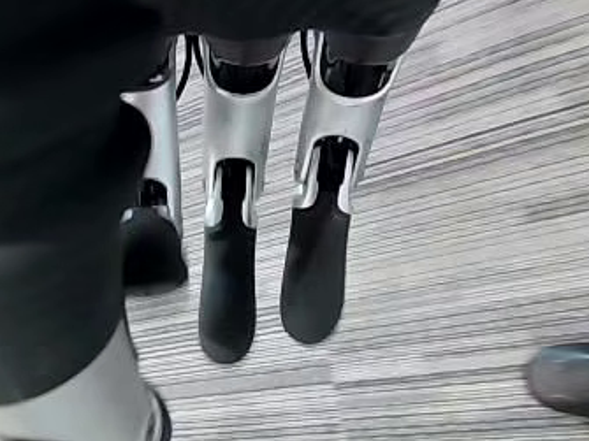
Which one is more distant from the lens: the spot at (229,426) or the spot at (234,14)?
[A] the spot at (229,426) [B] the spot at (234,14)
A
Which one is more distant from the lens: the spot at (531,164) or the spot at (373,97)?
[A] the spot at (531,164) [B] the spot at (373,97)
A
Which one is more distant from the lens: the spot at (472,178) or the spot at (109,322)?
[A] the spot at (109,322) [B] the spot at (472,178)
B
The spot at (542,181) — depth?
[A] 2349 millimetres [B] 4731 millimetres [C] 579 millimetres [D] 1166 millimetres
C
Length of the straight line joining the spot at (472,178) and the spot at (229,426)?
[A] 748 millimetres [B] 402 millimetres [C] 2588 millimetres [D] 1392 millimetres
B
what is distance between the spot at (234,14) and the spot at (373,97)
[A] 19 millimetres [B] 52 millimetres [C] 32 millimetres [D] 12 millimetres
B
